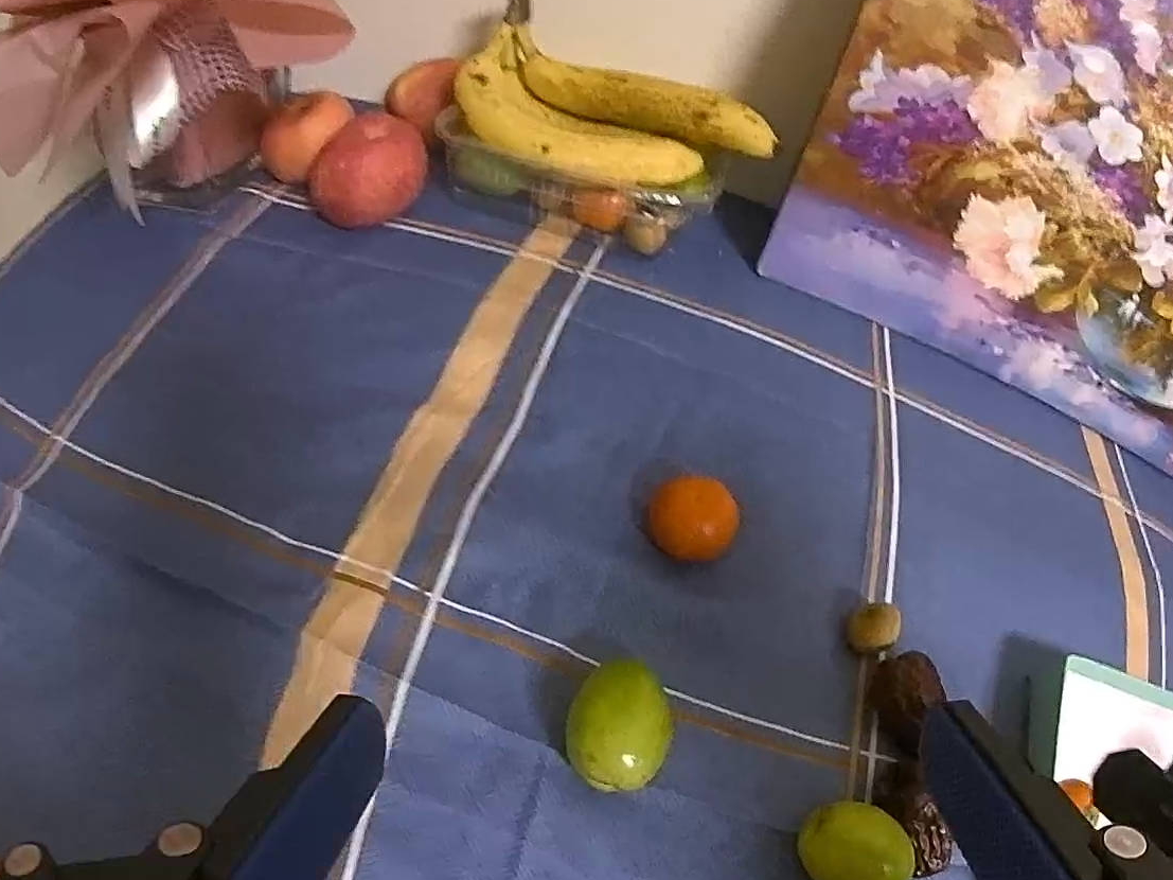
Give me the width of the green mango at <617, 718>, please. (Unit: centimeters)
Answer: 3.8 cm
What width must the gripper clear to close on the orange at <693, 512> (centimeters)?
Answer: 4.0 cm
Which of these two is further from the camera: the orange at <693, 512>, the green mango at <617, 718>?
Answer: The orange
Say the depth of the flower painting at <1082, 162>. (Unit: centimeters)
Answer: 30.7 cm
